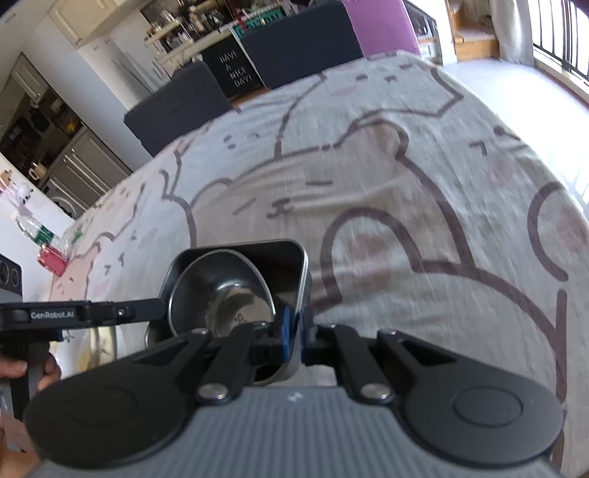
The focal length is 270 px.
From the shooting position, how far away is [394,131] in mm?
314

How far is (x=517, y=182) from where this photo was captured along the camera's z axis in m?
0.207

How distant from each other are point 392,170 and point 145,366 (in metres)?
0.293

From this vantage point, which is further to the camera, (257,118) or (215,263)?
(257,118)

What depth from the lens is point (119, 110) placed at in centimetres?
170.8

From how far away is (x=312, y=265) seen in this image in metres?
0.264

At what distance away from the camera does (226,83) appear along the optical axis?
1.809 meters

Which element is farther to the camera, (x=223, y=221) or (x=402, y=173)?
(x=223, y=221)

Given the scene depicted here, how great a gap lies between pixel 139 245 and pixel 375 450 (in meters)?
0.484

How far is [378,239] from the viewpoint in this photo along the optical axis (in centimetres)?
24.8

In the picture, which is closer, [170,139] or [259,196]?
[259,196]

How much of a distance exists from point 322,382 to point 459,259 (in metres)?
0.152

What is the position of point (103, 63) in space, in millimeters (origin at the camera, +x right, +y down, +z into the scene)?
(-1575, -1540, 1446)

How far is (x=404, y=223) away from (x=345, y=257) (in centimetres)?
6.6

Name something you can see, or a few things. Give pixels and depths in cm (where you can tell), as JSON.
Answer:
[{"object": "bottle", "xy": [43, 235]}, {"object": "cartoon-print tablecloth", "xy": [405, 205], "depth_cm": 25.4}, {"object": "round steel bowl", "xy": [228, 294], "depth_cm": 20.4}, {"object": "dark square metal dish", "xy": [279, 257], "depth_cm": 18.6}]

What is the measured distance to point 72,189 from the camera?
88.28 inches

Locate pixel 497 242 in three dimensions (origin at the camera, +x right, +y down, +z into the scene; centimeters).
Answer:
(17.9, -0.6, 19.3)

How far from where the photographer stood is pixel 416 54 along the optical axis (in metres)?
1.373
